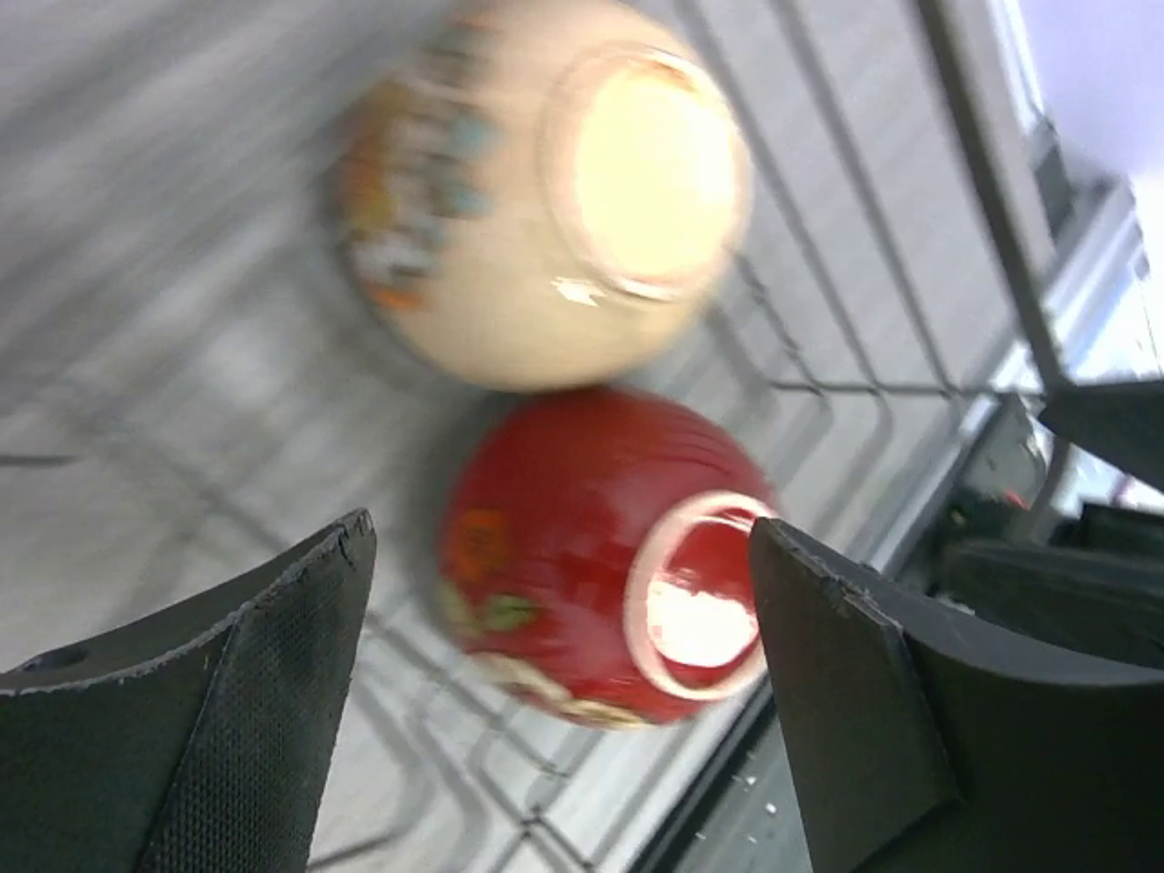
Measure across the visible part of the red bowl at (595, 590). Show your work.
Physical span ≈ 10.1 cm
Edges: (592, 724), (619, 390)
Apparent span = √((619 − 592)² + (724 − 390)²) = 335 px
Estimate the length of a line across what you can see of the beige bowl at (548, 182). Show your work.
Physical span ≈ 10.2 cm
Edges: (397, 327), (697, 62)
Apparent span = √((697 − 397)² + (327 − 62)²) = 400 px
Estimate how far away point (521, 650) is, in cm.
19.9
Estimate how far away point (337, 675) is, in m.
0.123
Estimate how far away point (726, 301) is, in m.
0.307
